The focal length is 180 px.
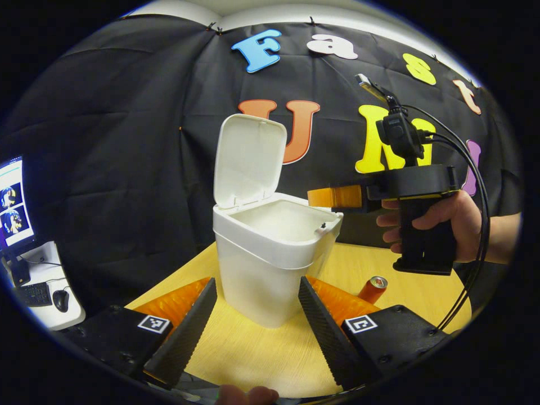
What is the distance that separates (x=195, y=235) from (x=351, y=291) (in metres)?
0.726

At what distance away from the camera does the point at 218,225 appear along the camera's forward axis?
276mm

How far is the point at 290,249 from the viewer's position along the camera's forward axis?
0.209 m

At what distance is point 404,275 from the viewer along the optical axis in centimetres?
48.4

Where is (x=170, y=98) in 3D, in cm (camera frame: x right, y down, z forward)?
(-41.0, -50.3, 55.0)

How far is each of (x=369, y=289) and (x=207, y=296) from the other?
40.0cm

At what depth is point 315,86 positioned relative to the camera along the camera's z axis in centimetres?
53.4

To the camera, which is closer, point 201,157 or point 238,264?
point 238,264

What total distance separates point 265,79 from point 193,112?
33.8 centimetres

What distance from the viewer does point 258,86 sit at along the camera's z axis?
57.5cm

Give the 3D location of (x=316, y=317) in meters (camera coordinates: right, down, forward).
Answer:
(0.031, 0.082, 0.089)

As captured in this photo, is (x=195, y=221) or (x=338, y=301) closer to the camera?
(x=338, y=301)

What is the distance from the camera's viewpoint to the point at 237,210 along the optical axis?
32.0 centimetres

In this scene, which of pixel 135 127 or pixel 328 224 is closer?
pixel 328 224

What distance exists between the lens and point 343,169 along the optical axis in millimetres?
593

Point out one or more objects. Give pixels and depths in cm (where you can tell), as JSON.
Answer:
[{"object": "bin", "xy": [269, 253], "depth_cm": 22.2}, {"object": "small desk", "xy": [49, 277]}, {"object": "table", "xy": [263, 349]}, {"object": "can", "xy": [373, 289], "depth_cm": 32.8}, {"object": "monitor", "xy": [10, 205]}, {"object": "lid", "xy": [249, 160], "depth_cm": 32.1}]

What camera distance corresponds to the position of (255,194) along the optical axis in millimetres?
370

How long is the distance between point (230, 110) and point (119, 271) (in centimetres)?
90.9
